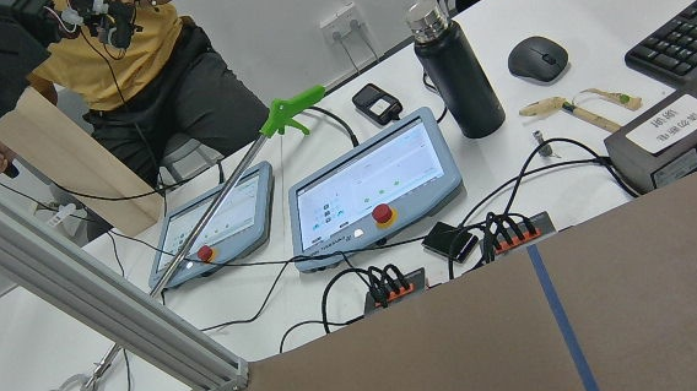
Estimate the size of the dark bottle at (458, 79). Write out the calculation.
Physical size ≈ 23.0 cm
Opposite edges: (417, 2), (488, 134)
Size in the image = √((488 - 417)² + (134 - 2)²) = 150 px
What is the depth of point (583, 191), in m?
0.722
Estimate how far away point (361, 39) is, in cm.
244.2
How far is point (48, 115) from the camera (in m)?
1.196
